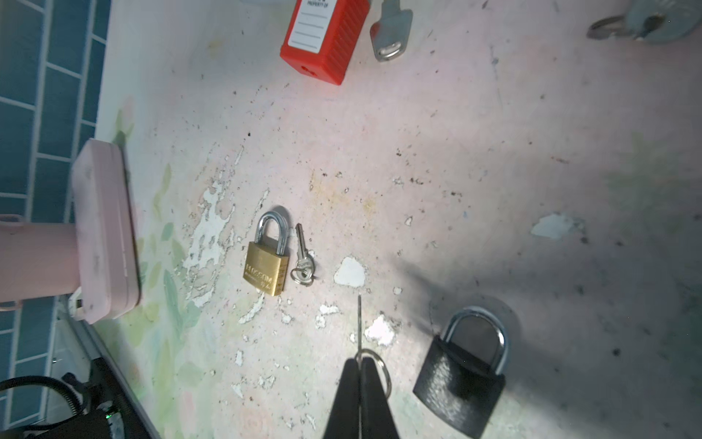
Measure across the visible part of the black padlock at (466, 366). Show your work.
Actual size ≈ 5.0 cm
Endpoints: (442, 419), (492, 313)
Apparent size = √((492 − 442)² + (419 − 313)²) = 117 px
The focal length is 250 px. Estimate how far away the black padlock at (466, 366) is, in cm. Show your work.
Distance = focal length × actual size ÷ apparent size = 250 × 5.0 ÷ 117 = 10.7 cm
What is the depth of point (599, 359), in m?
0.095
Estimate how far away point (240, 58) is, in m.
0.205
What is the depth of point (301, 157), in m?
0.171
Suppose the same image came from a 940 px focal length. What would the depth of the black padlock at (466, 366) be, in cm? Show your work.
Distance = focal length × actual size ÷ apparent size = 940 × 5.0 ÷ 117 = 40.2 cm
